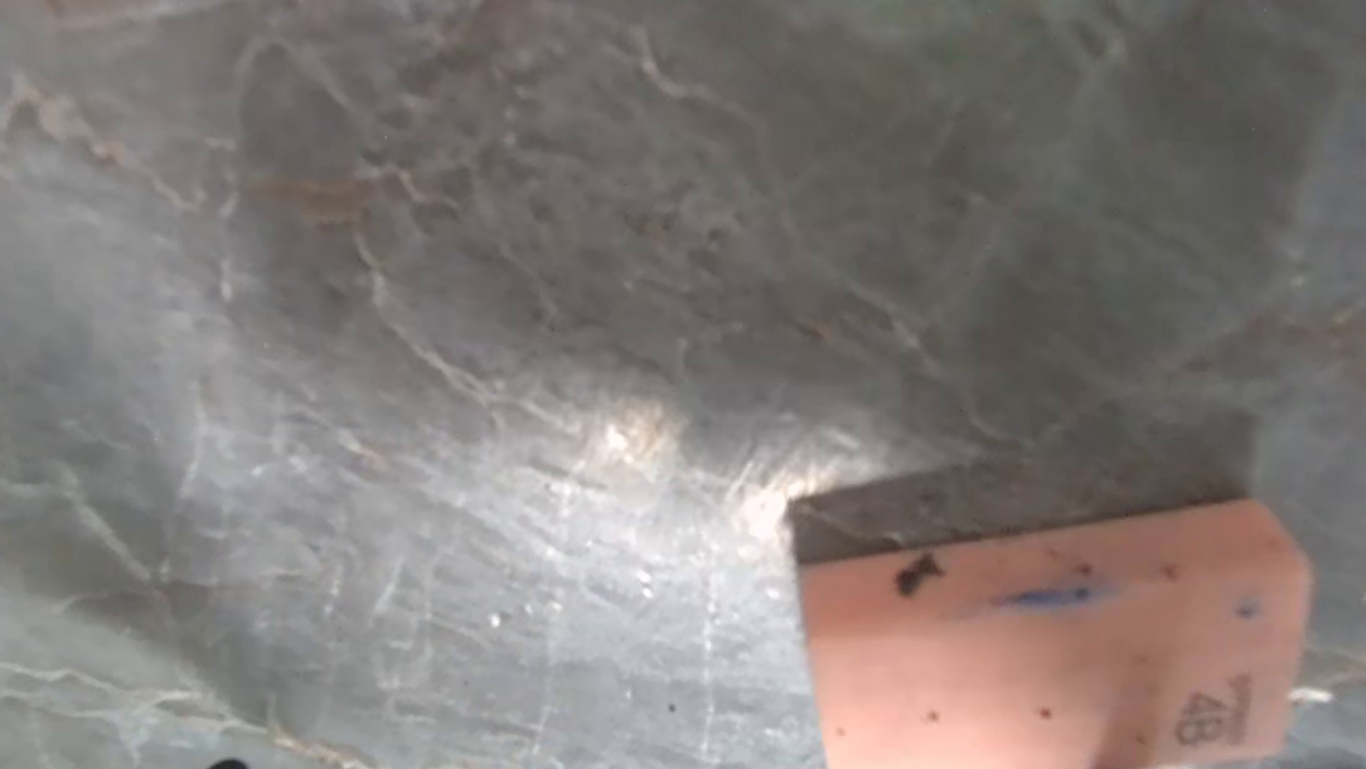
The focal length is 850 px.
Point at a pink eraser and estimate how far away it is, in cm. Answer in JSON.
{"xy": [1090, 648], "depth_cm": 8.2}
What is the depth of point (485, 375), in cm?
7.8
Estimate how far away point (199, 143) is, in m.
0.069
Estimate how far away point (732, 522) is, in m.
0.084
